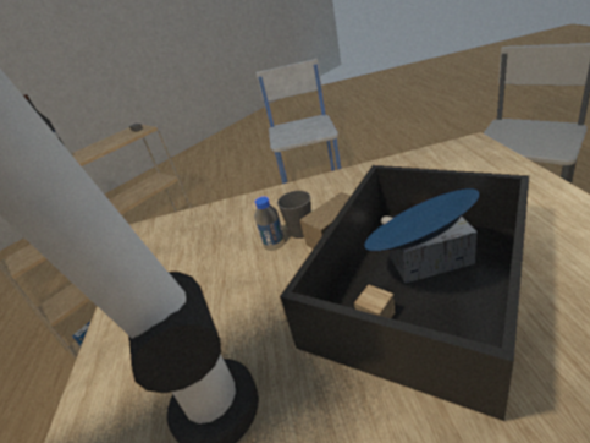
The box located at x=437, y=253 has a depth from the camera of 26 inches.
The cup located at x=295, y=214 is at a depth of 32 inches.
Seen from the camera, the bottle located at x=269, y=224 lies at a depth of 32 inches.
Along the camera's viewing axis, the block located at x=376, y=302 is 24 inches out.
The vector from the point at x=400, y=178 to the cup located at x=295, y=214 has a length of 9 inches.
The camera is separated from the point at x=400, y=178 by 31 inches.
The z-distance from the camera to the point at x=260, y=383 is 23 inches.
